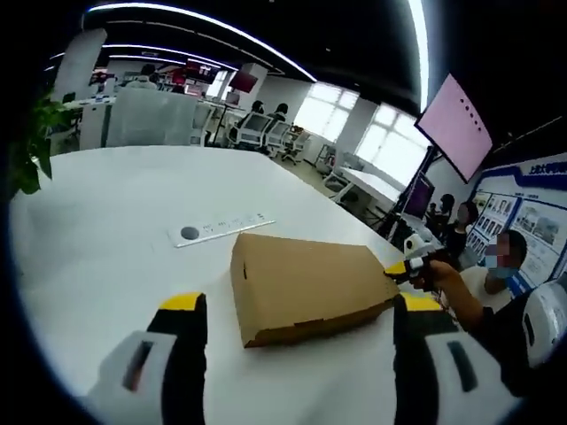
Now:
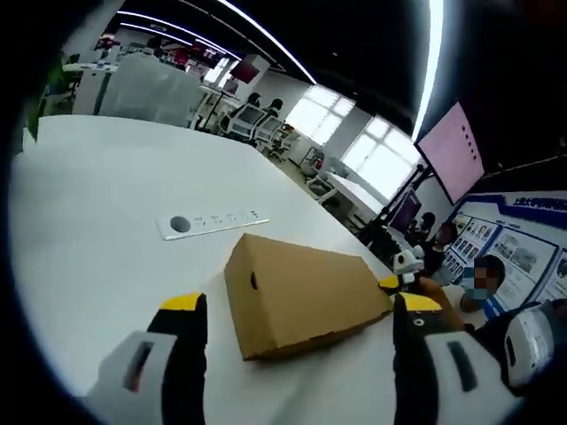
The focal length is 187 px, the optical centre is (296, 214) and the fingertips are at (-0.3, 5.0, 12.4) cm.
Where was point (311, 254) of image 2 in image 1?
[313, 247]
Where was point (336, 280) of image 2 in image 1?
[338, 269]
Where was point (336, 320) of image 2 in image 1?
[330, 307]
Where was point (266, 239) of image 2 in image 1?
[263, 236]
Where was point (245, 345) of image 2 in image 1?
[247, 334]
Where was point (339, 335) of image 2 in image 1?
[335, 322]
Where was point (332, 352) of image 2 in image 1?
[335, 340]
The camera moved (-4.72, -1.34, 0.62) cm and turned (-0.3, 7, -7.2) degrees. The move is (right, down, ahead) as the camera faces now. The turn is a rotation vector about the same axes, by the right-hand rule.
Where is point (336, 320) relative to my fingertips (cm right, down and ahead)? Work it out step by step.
Same point in image 1: (330, 307)
Lens distortion: too large to triangulate
Depth ≈ 21.0 cm
Right of the camera ≈ 5.1 cm
Down from the camera ≈ 13.6 cm
From the fingertips = (right, down, depth) − fingertips = (5.1, 13.6, 21.0) − (-0.3, 5.0, 12.4) = (5.4, 8.6, 8.6) cm
Between the fingers? no
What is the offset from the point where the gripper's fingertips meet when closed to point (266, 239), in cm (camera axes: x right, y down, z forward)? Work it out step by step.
Same point in image 1: (263, 236)
Lens distortion: small
Without the rotation = (263, 236) rotated by (0.3, -7, 7.2) degrees = (236, 230)
Shift in x = 236 − 266 = -30 px
Pixels from centre = 236 − 296 = -60 px
Depth = (focal length × move right − pixels from centre × move ahead) / shift = (187 × (-4.72) − (-60) × 0.62) / (-30) = (-882.64 − (-37.2)) / (-30) = -845.44 / (-30) = 28.2 cm
Right of the camera = (x − centre x) × depth / focal length = (266 − 296) × 28.2 / 187 = -4.5 cm
Down from the camera = (y − centre y) × depth / focal length = (239 − 214) × 28.2 / 187 = 3.8 cm
From the fingertips = (right, down, depth) − fingertips = (-4.5, 3.8, 28.2) − (-0.3, 5.0, 12.4) = (-4.2, -1.2, 15.8) cm
Between the fingers? no
